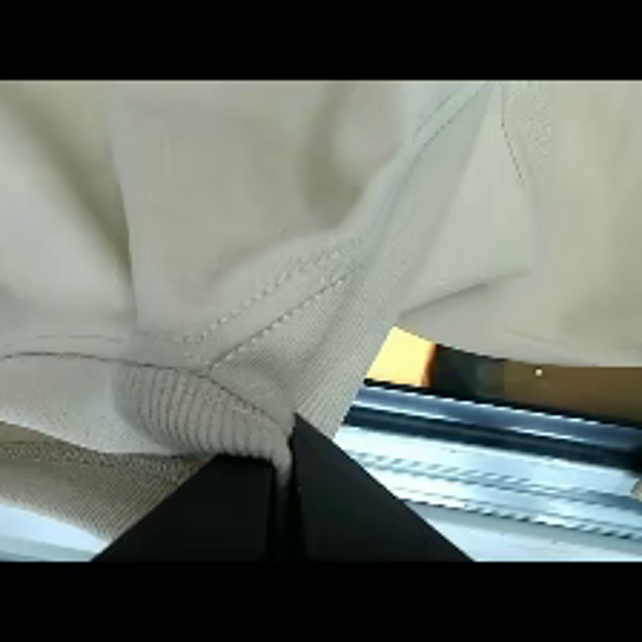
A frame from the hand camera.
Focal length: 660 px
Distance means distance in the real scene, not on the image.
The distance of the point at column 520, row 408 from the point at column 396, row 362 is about 7.0 centimetres.
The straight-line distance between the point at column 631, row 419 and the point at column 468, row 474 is 8.7 centimetres.
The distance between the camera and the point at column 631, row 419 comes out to 34.1 centimetres.
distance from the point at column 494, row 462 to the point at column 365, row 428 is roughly 7.2 centimetres
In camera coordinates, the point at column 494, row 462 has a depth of 35.9 centimetres.
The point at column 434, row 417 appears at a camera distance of 35.7 centimetres.
